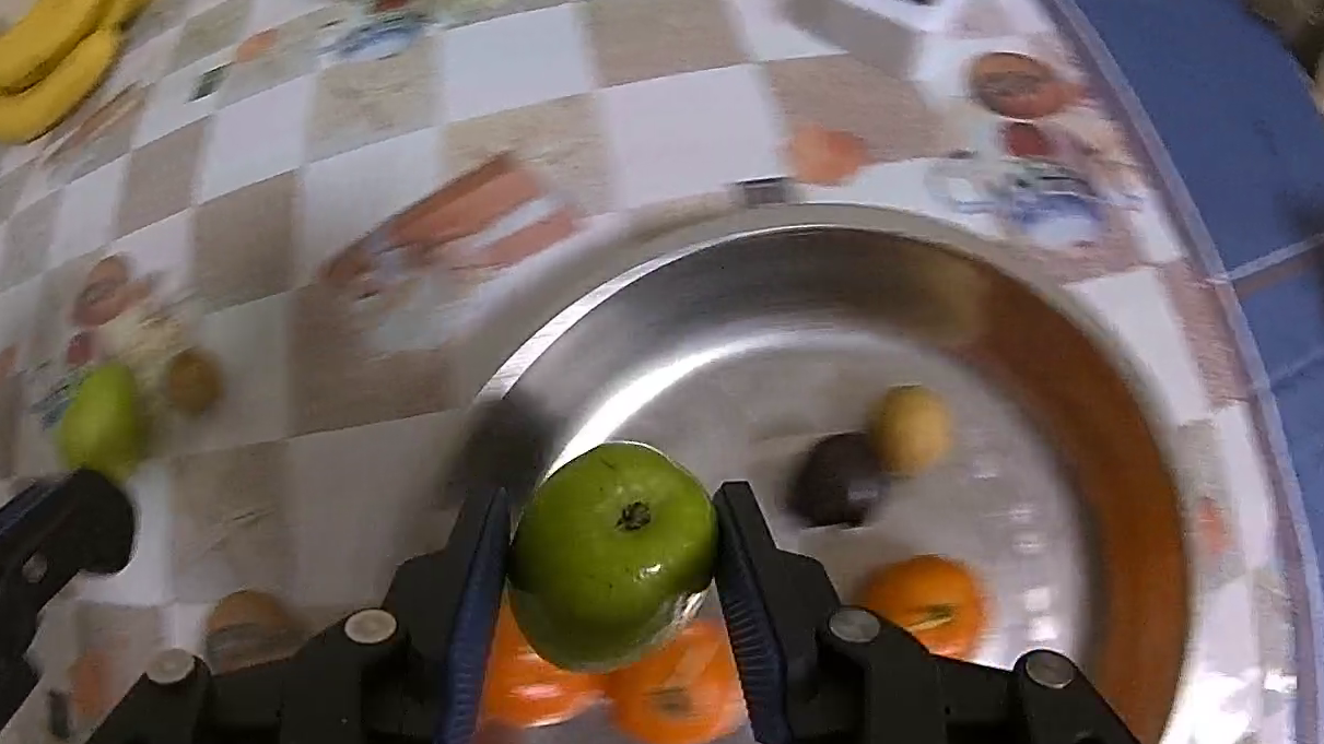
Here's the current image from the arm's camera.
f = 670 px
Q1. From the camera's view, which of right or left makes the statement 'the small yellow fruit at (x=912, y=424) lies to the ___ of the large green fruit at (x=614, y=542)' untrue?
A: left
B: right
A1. A

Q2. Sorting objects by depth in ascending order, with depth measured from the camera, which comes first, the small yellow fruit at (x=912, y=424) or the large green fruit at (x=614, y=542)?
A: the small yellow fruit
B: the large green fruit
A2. B

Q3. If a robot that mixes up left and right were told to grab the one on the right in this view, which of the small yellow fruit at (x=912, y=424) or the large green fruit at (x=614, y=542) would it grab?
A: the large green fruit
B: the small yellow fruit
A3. A

